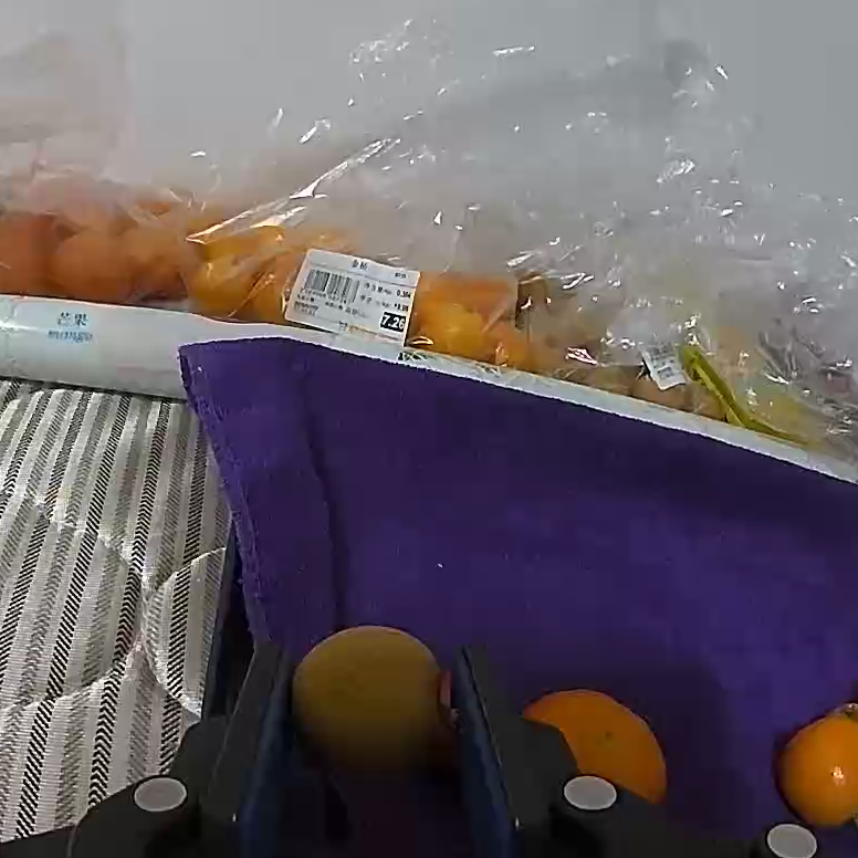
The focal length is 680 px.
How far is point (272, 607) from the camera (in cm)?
15.2
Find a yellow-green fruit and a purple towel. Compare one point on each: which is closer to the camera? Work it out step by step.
Yellow-green fruit: pixel (367, 684), depth ≈ 10.9 cm
Purple towel: pixel (717, 585), depth ≈ 23.7 cm
Comparison: 10.9 < 23.7
Answer: yellow-green fruit
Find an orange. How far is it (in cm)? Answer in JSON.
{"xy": [613, 745], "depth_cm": 13.5}
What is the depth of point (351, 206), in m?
0.313
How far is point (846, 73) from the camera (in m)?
0.315
